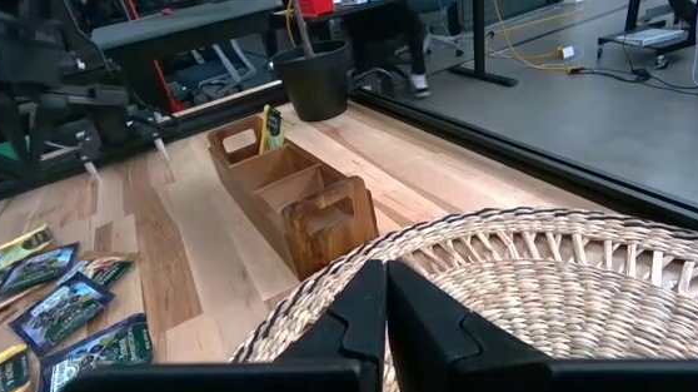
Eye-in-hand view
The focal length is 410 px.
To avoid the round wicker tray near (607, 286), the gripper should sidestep left.
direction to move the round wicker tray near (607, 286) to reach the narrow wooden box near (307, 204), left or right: left
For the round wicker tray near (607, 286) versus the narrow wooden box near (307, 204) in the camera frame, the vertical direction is down.
